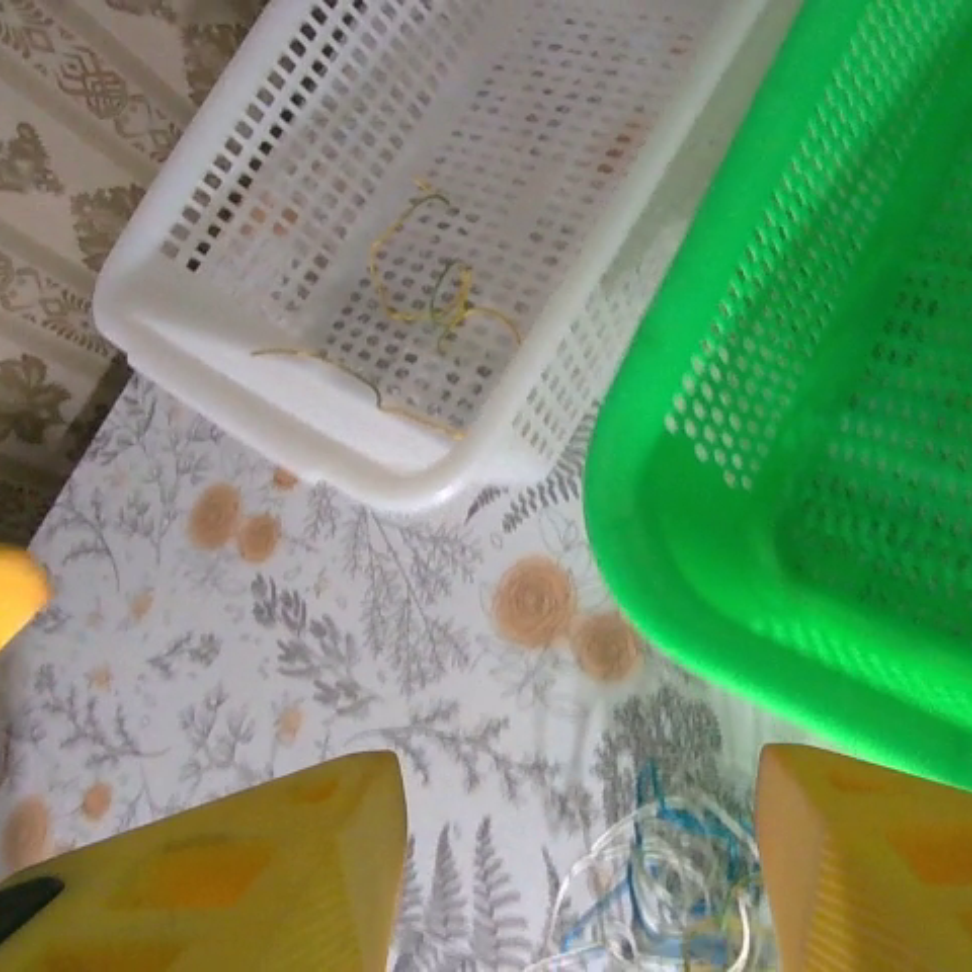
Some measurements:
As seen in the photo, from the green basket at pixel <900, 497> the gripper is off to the left.
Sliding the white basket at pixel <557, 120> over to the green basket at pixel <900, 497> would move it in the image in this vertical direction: down.
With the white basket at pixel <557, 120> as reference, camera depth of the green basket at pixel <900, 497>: closer.
